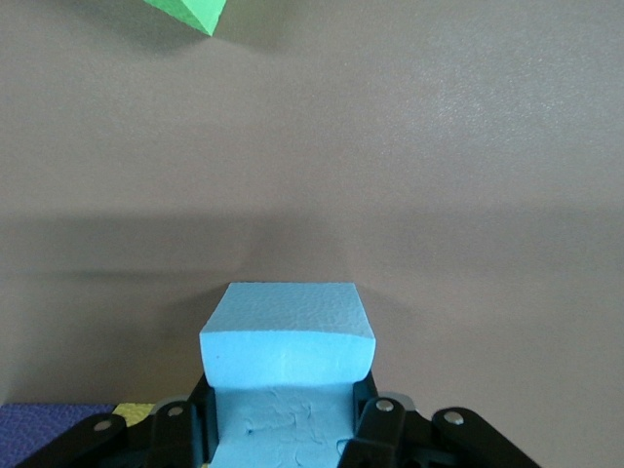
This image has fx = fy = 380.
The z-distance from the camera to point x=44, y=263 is 18.0 cm.
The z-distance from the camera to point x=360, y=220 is 17.6 cm.
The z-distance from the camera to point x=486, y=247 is 17.8 cm.
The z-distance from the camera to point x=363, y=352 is 12.3 cm.
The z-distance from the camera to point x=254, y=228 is 17.6 cm.
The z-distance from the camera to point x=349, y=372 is 12.4 cm.
